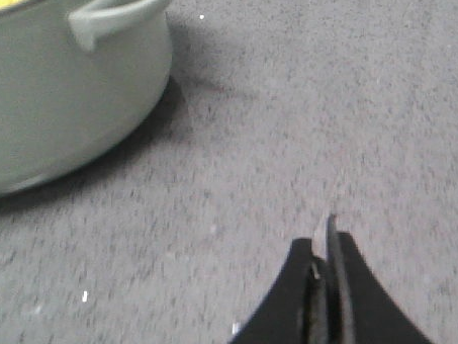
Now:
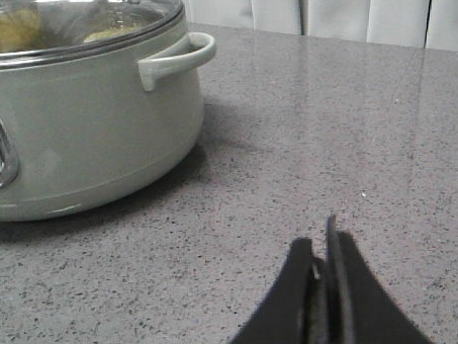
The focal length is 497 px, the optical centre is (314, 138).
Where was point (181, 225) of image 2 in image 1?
[148, 202]
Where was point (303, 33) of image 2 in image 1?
out of view
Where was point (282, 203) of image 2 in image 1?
[267, 173]
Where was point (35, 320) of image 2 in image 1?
out of view
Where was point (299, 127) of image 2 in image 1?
[291, 62]
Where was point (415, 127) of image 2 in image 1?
[427, 63]
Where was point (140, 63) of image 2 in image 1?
[72, 19]
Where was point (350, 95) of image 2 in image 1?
[352, 14]
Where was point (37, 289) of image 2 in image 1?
out of view
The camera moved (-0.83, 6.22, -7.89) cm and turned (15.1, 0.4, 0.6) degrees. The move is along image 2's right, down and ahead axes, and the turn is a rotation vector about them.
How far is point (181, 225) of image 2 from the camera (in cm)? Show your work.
Same point in image 1: (148, 202)
Lens distortion: small
With the camera's turn undone = (148, 202) rotated by (-15.1, -0.4, -0.6) degrees = (133, 346)
Shift in y = 346 - 225 = 121 px
Pixels from centre = 346 - 138 = 208 px
Depth = (focal length * move down - pixels from centre * move ahead) / shift = (497 * 6.22 - 208 * (-7.89)) / 121 = (3091.34 - (-1641.12)) / 121 = 4732.46 / 121 = 39.1 cm
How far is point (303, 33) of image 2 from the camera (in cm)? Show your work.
Same point in image 1: out of view, so can't triangulate
Depth by eye ~ 82.4 cm
